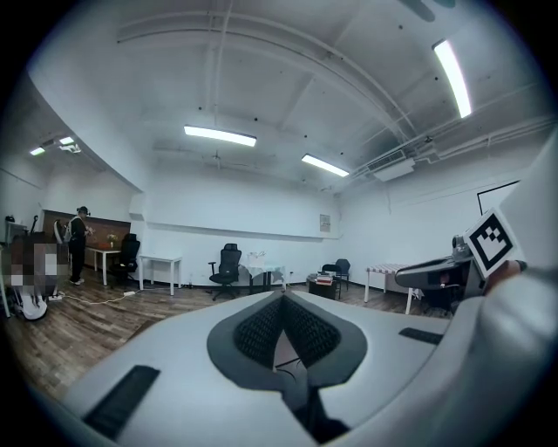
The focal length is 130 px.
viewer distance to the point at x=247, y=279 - 329.9 centimetres
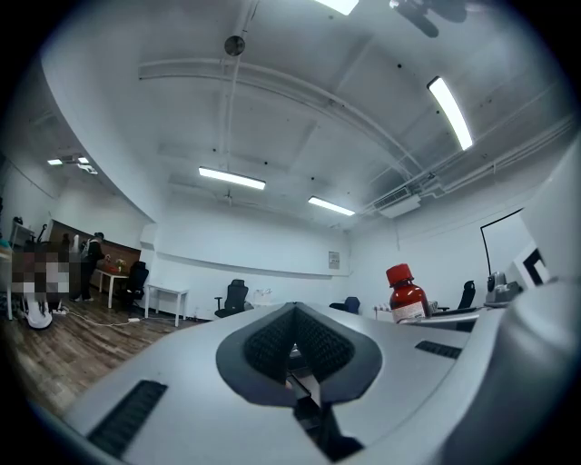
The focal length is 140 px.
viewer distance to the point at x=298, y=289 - 388.9 centimetres
